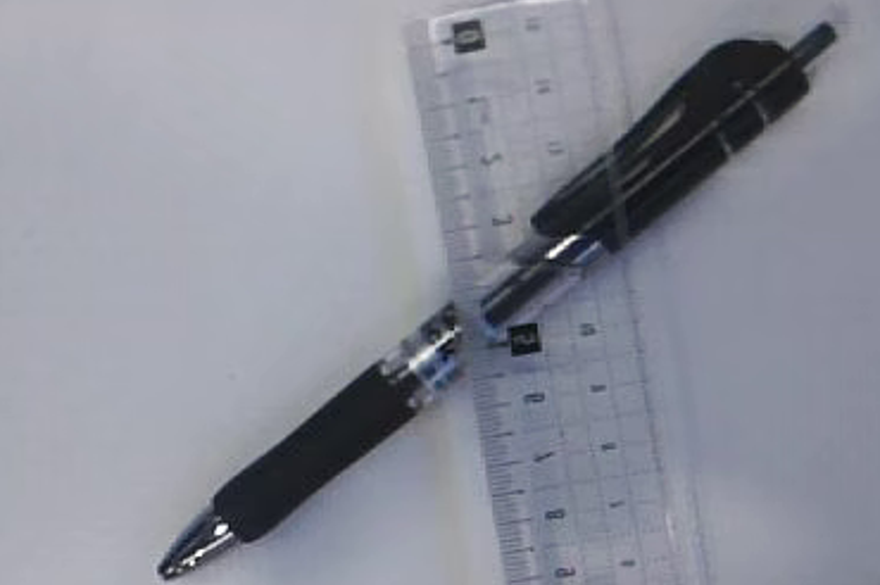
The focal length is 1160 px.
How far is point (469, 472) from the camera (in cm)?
21.0
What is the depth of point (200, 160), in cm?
20.8
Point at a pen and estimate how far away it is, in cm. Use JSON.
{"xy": [738, 86], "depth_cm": 19.4}
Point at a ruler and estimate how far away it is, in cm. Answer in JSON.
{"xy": [517, 77], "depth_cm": 20.3}
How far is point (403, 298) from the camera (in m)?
0.208
